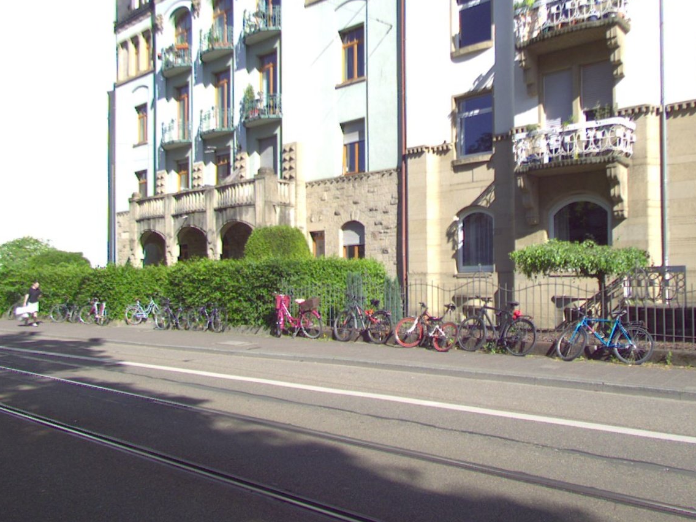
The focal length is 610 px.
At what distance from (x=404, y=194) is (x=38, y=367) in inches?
501

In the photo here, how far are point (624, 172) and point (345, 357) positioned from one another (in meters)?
9.05

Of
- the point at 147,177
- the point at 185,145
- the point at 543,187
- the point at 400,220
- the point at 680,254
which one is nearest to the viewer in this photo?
the point at 680,254

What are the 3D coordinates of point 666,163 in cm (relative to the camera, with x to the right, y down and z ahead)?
(822, -245, 1551)

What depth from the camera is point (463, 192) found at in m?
19.5

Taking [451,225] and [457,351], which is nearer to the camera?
[457,351]

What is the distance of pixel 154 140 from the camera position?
104 feet

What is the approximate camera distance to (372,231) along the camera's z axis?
22.0 meters

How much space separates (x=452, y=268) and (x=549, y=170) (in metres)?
4.73

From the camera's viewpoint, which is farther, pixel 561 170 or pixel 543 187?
pixel 543 187

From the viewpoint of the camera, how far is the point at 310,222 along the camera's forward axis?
24.0m

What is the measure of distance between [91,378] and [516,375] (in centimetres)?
692

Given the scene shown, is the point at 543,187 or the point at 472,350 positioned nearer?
the point at 472,350

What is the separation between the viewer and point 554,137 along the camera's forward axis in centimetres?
1735

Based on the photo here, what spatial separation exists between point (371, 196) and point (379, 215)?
2.49ft

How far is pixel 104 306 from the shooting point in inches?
885

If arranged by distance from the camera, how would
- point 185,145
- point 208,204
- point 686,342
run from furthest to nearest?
point 185,145 > point 208,204 > point 686,342

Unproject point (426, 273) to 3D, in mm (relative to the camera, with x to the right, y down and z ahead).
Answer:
(2593, 408, 20090)

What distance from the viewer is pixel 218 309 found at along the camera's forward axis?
707 inches

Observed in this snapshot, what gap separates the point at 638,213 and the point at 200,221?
1680 centimetres

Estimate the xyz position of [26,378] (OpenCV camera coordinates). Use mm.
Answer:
(-5279, 1873, 10219)

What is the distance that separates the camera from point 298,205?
24.0 meters

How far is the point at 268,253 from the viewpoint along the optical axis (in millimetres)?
18223
